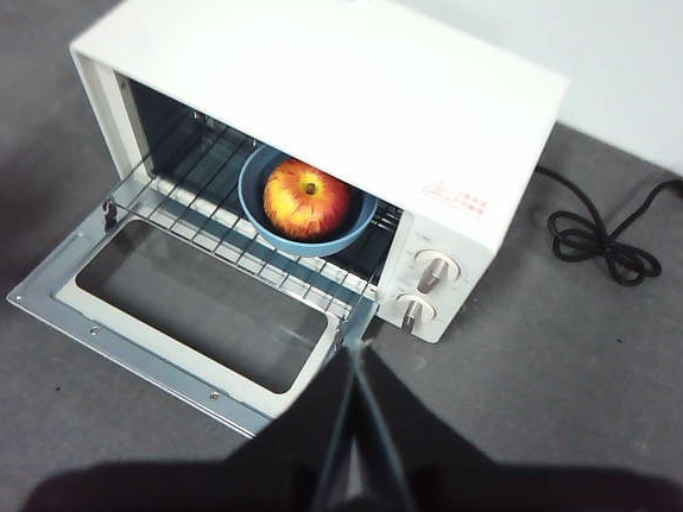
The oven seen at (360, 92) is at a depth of 423 mm.
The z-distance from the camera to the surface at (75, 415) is 473 mm.
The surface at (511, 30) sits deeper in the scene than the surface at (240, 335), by 131 mm.
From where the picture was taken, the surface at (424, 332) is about 504 mm away.
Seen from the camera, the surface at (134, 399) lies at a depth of 486 mm.
